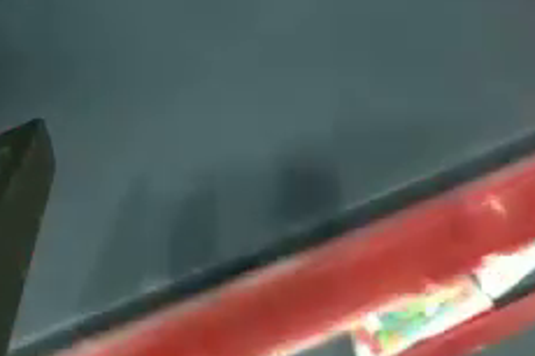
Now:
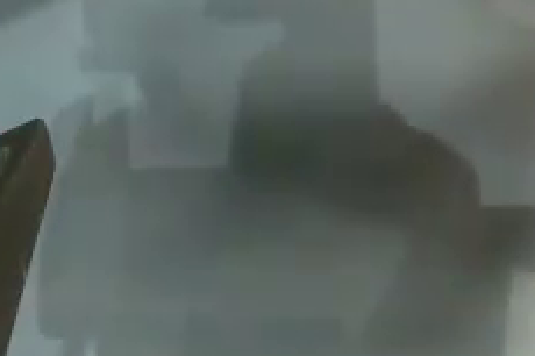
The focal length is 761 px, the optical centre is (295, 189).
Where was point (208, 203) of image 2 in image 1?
out of view
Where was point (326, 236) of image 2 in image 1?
out of view
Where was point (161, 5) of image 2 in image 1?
out of view
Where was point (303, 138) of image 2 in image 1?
out of view
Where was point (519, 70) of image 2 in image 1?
out of view
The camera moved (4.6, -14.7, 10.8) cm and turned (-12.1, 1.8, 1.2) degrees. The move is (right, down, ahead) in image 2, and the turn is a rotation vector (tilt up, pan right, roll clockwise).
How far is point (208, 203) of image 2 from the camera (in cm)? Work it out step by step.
Match in image 1: out of view, so can't triangulate
Estimated depth ≈ 16.6 cm
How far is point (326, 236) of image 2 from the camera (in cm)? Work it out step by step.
Match in image 1: out of view, so can't triangulate
Estimated depth ≈ 16.5 cm
